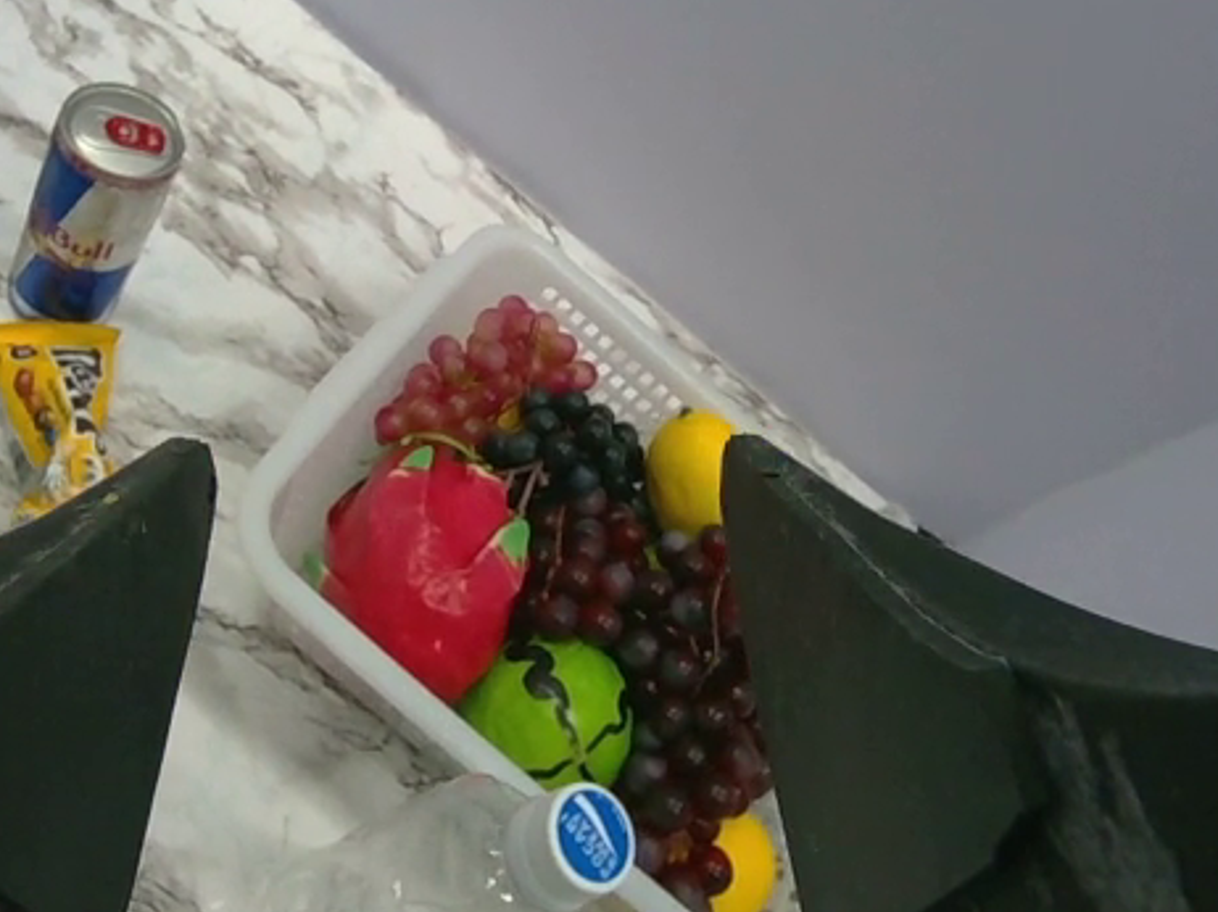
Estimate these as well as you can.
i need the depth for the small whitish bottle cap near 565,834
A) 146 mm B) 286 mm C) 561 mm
B
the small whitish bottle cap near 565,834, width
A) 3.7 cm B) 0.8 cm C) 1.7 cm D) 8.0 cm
A
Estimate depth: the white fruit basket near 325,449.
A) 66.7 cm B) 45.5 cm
B
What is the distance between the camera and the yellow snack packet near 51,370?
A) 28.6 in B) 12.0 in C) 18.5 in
C
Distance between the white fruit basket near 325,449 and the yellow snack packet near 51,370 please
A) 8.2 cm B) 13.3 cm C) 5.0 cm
B
